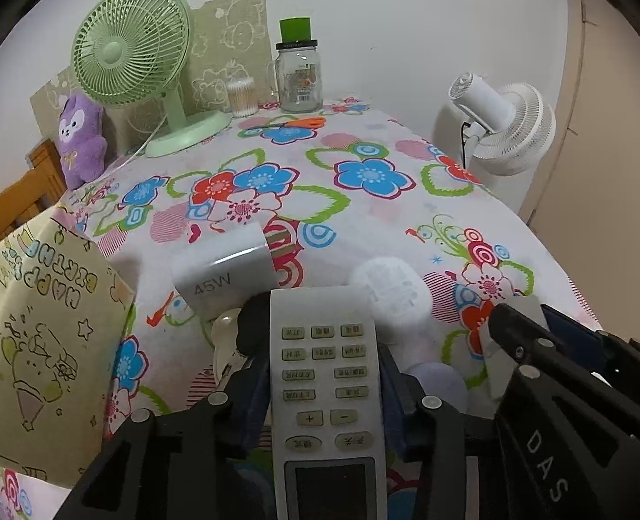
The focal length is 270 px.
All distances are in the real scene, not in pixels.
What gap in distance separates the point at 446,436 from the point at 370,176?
0.241 m

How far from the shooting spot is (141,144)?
459 millimetres

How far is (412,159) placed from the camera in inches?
11.19

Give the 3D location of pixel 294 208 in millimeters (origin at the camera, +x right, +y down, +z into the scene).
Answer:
(-22, -44, 226)

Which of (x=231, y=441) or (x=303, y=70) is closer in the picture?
(x=231, y=441)

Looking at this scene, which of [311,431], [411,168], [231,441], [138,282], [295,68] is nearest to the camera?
[231,441]

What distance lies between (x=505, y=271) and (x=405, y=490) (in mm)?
163

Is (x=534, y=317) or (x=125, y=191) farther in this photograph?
(x=125, y=191)

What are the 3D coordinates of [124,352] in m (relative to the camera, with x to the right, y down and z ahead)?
(-0.135, 0.061, 0.139)

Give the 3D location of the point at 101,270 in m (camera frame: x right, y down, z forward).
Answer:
(-0.144, 0.003, 0.134)

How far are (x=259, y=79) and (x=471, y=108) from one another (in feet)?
1.567

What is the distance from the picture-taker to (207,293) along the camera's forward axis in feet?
0.445

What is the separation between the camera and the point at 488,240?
0.189 m

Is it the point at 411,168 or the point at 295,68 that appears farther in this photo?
the point at 295,68

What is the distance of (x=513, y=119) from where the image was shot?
0.445 m

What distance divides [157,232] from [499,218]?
1.067 feet

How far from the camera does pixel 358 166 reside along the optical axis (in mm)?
273

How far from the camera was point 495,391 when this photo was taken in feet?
0.330

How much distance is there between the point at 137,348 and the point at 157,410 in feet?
0.160

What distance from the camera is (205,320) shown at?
14.9 centimetres

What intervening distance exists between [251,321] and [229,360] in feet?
0.081

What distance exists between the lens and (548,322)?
0.098 metres

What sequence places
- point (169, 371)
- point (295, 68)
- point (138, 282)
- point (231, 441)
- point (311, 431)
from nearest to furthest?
point (231, 441) → point (311, 431) → point (169, 371) → point (138, 282) → point (295, 68)
